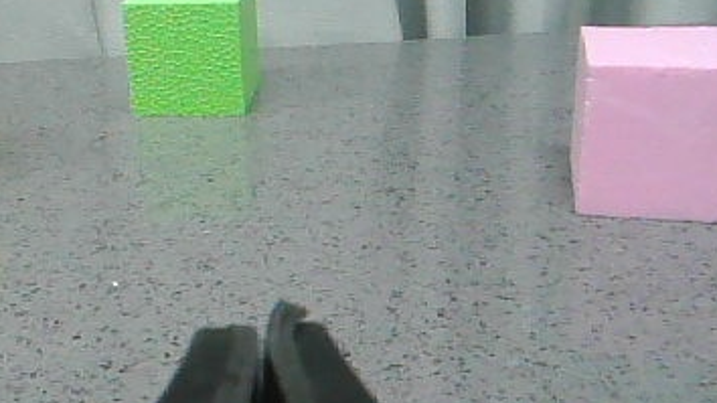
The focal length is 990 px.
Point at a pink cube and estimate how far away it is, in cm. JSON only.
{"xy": [673, 108], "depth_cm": 35.7}
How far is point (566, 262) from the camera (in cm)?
34.5
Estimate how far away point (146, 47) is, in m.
0.507
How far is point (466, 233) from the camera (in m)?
0.369
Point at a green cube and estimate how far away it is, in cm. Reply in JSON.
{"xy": [191, 27], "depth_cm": 50.1}
